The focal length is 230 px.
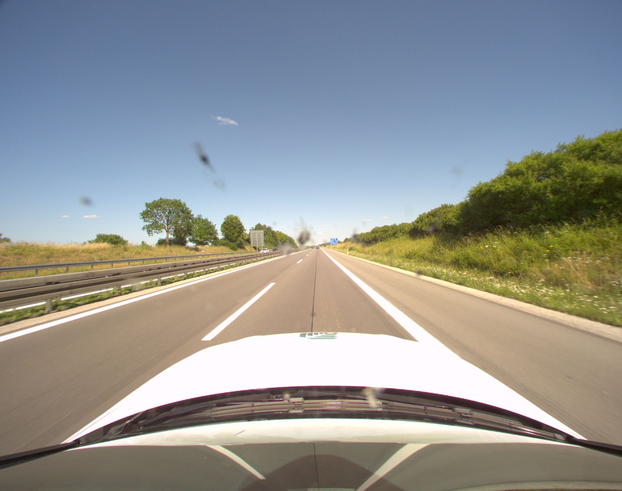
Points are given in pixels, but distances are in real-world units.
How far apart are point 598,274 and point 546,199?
5.35m

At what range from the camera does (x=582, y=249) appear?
8.10m

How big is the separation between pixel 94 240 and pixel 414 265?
37.4 meters

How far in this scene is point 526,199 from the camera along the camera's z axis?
40.3 feet

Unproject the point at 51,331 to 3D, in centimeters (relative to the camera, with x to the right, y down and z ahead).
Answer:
(-486, 160, 429)

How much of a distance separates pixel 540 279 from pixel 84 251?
37.0 meters

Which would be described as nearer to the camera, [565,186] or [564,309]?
[564,309]

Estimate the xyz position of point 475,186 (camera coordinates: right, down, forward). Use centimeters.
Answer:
(956, -339, 1393)

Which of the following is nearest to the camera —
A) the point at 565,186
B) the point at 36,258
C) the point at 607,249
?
the point at 607,249

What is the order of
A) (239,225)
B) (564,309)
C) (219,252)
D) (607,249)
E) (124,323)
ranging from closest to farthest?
1. (124,323)
2. (564,309)
3. (607,249)
4. (219,252)
5. (239,225)

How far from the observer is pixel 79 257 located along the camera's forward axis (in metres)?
23.5

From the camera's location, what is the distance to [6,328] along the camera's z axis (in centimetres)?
474

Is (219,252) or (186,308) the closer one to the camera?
(186,308)

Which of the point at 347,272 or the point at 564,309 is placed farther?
the point at 347,272

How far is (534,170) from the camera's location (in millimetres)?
11984

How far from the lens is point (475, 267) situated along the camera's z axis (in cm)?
1174

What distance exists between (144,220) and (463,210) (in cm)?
4776

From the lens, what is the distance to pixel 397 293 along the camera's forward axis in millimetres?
7251

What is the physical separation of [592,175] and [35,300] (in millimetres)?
17496

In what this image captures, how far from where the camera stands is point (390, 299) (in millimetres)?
6569

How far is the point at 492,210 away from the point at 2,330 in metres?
18.9

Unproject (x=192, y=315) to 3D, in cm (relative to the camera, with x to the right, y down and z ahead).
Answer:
(-277, 160, 525)

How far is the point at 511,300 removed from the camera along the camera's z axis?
6.49 m
